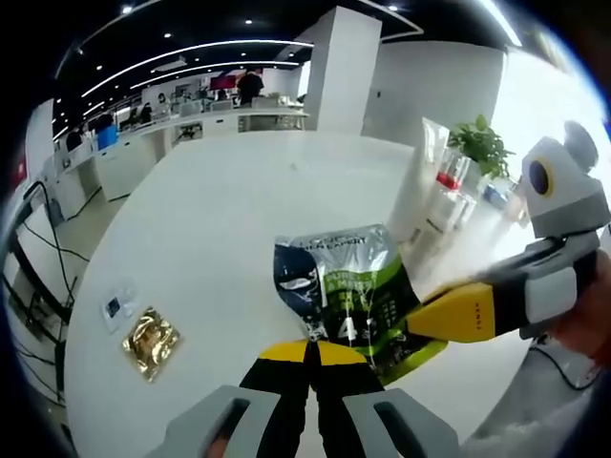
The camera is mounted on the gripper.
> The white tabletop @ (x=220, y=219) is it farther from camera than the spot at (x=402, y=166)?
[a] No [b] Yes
a
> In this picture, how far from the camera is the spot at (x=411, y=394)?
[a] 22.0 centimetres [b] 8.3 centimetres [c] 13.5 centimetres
c
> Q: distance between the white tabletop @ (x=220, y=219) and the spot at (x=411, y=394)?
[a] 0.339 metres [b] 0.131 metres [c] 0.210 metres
a
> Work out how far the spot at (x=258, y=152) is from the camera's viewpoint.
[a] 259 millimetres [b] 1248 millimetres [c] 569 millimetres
c
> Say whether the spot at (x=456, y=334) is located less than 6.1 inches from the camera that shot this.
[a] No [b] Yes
b
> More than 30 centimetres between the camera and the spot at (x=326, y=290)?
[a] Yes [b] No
b
